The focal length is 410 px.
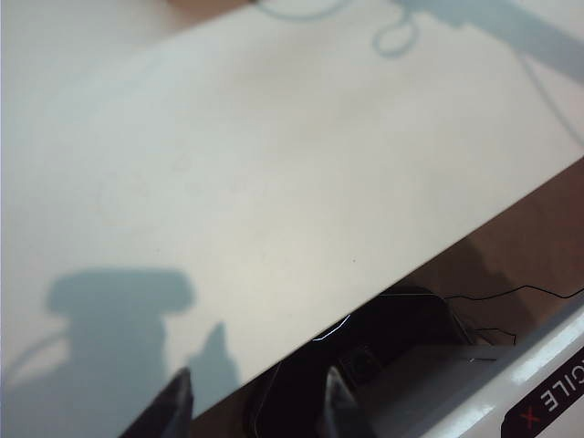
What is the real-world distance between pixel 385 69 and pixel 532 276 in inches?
39.35

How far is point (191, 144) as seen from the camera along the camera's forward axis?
1.031 ft

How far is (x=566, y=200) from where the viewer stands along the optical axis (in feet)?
3.931

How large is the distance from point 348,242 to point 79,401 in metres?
0.213

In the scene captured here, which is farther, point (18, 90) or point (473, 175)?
point (473, 175)

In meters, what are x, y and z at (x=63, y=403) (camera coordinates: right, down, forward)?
(-0.152, 0.118, 0.267)

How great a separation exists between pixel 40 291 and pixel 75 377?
6.1 centimetres

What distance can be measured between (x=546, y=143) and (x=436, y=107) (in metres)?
0.107

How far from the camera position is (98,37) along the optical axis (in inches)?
12.47

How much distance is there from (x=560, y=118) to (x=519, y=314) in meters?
0.876

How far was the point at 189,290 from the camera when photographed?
11.59 inches

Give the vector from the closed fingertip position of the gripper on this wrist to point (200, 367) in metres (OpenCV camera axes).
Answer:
(-0.059, 0.063, 0.191)

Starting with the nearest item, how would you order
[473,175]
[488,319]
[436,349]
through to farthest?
[473,175] < [436,349] < [488,319]

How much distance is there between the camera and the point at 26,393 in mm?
265

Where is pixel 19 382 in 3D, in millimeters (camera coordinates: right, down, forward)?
(-179, 104, 265)

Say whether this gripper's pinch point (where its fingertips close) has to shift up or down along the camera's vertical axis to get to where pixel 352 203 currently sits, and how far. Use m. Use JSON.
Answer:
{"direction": "up", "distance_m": 0.052}

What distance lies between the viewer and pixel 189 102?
32.0 cm

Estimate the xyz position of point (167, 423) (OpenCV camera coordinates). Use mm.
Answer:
(-25, 38, 78)

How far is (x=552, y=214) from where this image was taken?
3.877 ft

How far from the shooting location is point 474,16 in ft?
1.259

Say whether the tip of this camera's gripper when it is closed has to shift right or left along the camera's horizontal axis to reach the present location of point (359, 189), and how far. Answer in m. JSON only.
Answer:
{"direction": "right", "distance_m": 0.058}

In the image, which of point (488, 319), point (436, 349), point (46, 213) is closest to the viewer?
point (46, 213)

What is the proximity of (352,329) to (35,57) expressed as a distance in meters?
0.812

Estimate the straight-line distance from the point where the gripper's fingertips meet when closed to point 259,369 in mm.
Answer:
210

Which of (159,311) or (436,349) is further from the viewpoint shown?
(436,349)

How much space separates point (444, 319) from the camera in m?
0.989
